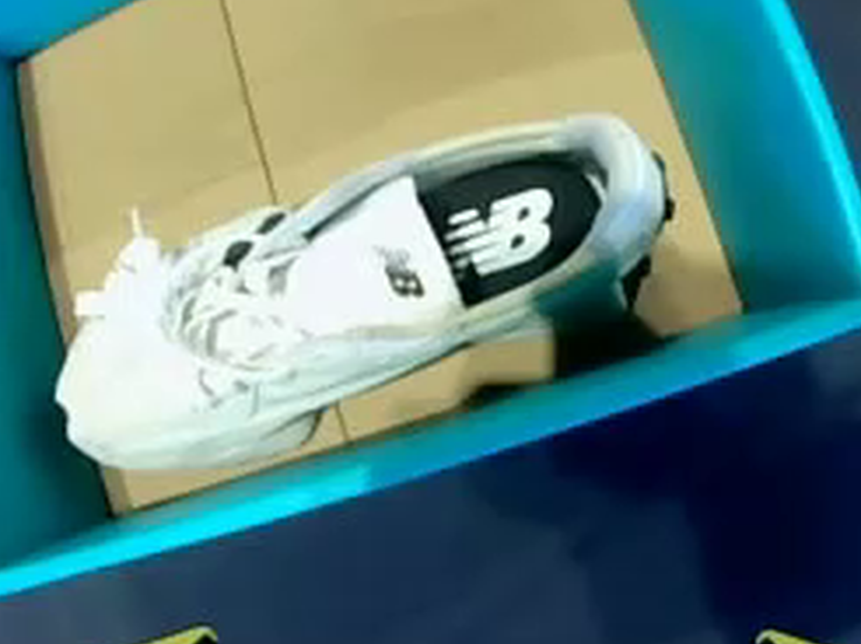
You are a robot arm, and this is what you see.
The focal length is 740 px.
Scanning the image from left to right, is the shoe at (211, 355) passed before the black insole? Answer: yes
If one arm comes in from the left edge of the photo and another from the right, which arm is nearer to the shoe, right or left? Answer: left
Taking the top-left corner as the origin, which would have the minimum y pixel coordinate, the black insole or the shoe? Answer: the black insole
